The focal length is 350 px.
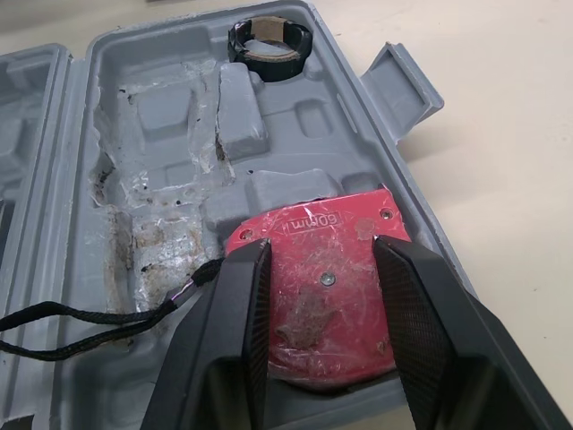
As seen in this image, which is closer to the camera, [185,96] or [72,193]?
[72,193]

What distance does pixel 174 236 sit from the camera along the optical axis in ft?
0.429

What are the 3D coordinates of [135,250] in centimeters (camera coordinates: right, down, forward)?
(-5.7, 1.3, 12.9)

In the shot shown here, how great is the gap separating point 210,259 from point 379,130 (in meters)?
0.080

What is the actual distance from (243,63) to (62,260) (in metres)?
0.118

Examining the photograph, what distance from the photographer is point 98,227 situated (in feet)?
0.417

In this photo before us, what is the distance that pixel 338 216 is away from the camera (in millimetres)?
115

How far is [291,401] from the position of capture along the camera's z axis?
0.293 ft

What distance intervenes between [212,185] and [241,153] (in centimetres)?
1.8

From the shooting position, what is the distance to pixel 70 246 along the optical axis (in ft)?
0.407

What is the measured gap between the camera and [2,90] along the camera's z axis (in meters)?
0.185

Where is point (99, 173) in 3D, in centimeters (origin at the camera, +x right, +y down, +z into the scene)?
(-7.8, -1.8, 14.3)

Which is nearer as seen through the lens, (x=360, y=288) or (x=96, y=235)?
(x=360, y=288)

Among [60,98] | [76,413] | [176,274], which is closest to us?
[76,413]

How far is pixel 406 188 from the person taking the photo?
0.123m

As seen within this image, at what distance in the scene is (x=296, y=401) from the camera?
0.292 ft

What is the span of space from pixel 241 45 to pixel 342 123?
2.83 inches
